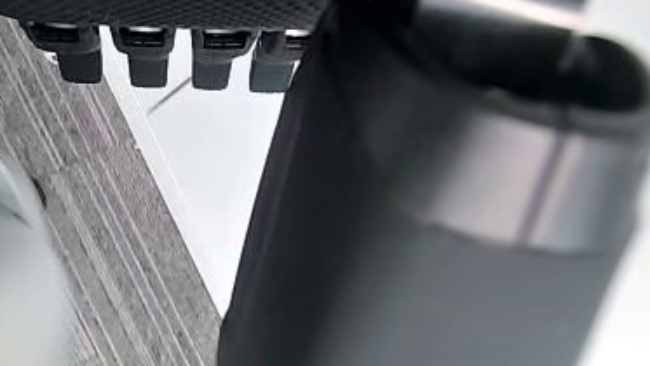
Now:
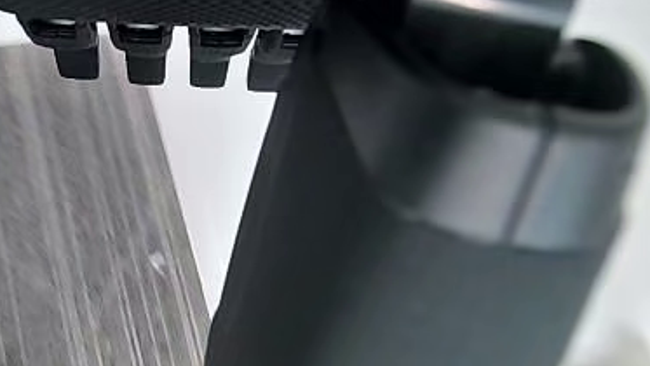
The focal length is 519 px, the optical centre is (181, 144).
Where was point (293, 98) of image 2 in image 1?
on the gripper
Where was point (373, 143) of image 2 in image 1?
on the gripper
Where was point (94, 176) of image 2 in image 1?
out of view
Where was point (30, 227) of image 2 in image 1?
out of view
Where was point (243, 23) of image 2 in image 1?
on the gripper
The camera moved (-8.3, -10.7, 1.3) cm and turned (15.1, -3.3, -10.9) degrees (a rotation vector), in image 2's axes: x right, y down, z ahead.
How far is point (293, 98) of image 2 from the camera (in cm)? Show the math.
Match in image 1: it moves with the camera, so can't triangulate
Depth by eye ≈ 5.4 cm
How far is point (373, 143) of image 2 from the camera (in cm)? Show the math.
Match in image 1: it moves with the camera, so can't triangulate
Depth by eye ≈ 4.4 cm
